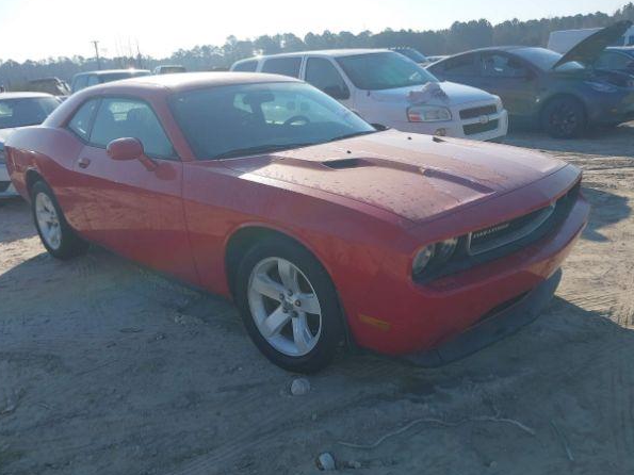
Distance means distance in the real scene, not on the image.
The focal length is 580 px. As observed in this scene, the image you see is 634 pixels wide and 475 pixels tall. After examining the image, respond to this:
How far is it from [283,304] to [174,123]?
142cm

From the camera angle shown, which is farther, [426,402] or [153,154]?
[153,154]

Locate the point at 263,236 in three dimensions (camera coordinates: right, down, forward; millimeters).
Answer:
(-283, -3, 3081)

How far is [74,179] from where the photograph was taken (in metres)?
4.48

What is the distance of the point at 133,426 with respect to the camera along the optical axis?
2.84m

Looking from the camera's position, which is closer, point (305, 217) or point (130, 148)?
point (305, 217)

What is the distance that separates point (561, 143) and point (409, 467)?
28.4 feet

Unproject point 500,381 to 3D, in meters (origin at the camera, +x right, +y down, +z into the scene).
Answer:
(0.94, 0.74, 3.00)

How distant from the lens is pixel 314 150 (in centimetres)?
362

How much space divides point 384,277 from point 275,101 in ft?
6.90

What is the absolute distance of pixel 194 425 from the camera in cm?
283

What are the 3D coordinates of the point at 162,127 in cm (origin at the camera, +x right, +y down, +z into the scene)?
(-99, -71, 373)

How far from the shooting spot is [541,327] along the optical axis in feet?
11.6

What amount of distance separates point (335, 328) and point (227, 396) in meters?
0.71

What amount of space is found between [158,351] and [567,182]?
8.53 ft

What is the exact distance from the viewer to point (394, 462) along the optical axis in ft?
8.15

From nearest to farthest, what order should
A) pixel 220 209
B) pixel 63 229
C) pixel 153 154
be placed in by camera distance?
pixel 220 209, pixel 153 154, pixel 63 229

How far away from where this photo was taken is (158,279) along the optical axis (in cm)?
475

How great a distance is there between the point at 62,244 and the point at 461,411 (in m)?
3.83

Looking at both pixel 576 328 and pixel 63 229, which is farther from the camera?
pixel 63 229

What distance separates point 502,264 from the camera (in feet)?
9.08

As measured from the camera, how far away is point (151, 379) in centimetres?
325

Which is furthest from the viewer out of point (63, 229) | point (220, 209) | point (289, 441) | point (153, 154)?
point (63, 229)
